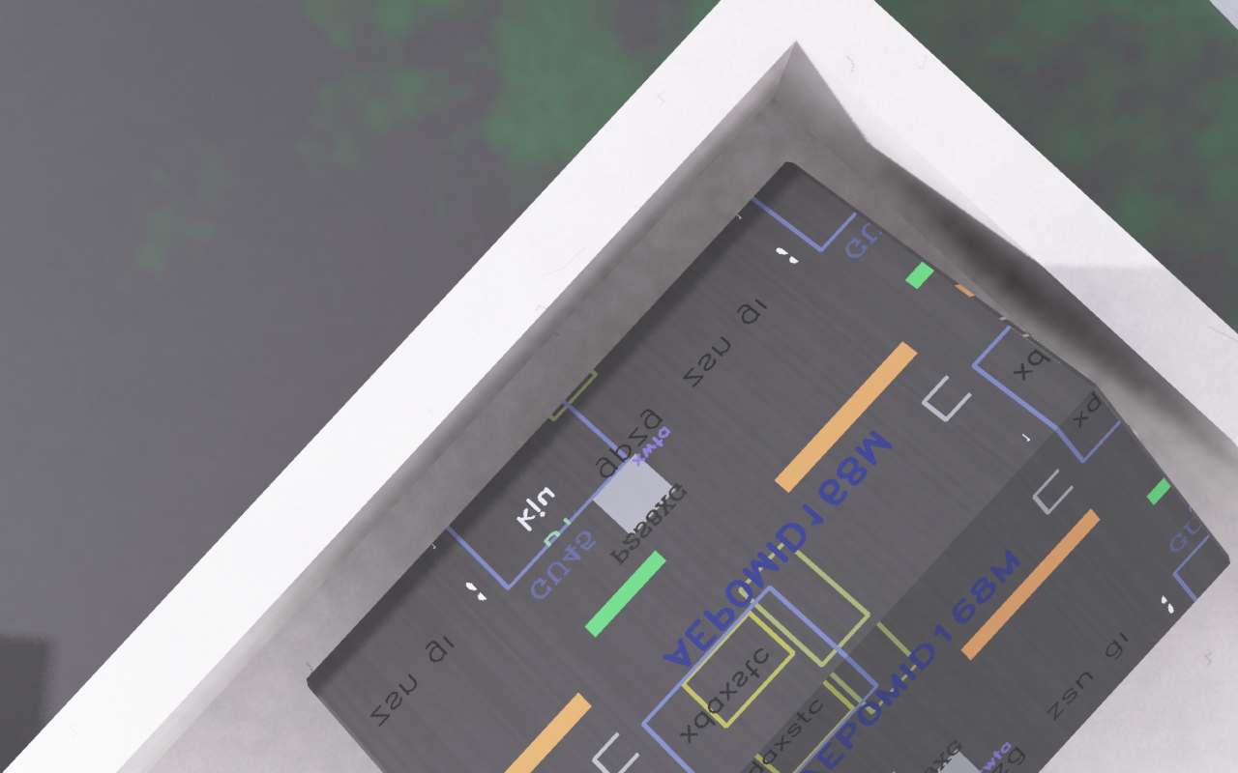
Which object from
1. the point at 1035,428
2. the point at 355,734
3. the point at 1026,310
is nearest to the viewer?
the point at 1035,428

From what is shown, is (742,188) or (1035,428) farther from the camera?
(742,188)

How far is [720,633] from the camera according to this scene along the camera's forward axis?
47.7 cm

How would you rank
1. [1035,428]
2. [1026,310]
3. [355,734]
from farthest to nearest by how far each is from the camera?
[1026,310]
[355,734]
[1035,428]

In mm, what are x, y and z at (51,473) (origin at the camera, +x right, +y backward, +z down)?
(-107, -567, 17)

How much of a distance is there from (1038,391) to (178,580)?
181 mm

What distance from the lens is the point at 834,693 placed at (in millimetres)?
466

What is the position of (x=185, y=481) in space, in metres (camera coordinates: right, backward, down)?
(-0.082, -0.567, 0.018)

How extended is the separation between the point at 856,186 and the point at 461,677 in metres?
0.130

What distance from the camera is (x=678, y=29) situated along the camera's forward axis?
0.570 m

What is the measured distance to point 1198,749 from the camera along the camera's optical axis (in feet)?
1.846

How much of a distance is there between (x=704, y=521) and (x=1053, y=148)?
12.5 cm

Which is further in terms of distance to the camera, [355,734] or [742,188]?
[742,188]

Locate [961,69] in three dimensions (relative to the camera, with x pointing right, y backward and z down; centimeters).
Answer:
(6.5, -57.0, -6.0)

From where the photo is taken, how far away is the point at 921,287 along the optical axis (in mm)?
491

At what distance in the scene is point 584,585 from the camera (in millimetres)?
496

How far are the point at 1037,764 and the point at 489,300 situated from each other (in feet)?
0.398

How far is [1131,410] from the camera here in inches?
21.57

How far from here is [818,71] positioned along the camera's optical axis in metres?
0.503

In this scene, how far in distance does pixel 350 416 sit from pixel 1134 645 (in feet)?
0.450

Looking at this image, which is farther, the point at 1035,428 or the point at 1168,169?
the point at 1168,169

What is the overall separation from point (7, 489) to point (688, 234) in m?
0.137

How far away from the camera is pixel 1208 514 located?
0.564m
